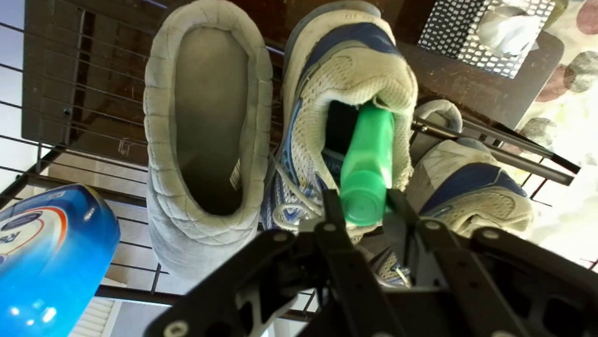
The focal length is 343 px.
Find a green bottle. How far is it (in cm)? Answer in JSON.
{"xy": [369, 145], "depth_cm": 18.1}
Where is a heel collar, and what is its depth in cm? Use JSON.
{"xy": [397, 96], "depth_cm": 19.7}
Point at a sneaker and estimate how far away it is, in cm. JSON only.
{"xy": [359, 69], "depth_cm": 19.3}
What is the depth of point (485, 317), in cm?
7.6
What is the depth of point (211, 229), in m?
0.259
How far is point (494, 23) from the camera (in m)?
0.488
